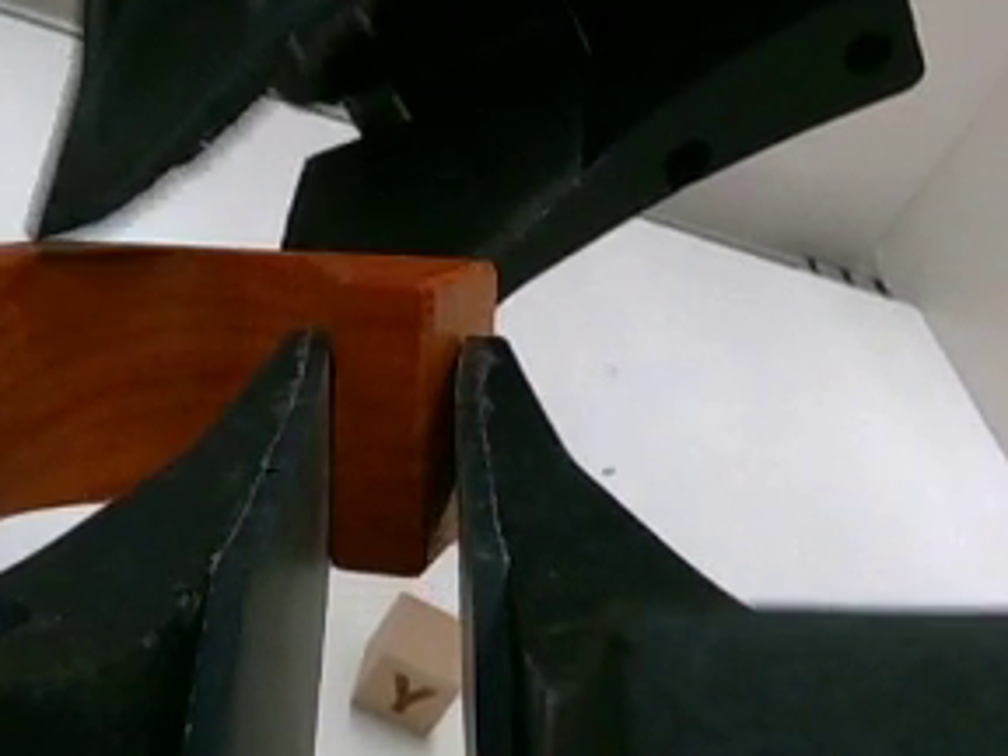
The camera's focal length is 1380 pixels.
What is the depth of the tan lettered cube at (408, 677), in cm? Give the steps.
Real span ≈ 4.3 cm
Edge pixels: (386, 724), (443, 608)
Span in the image = √((443 − 386)² + (724 − 608)²) = 129 px
Distance = focal length × real span ÷ span in the image = 1380 × 4.3 ÷ 129 = 46.0 cm
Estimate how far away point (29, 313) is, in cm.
15.7
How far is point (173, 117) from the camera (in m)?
0.161
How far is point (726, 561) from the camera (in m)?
0.624
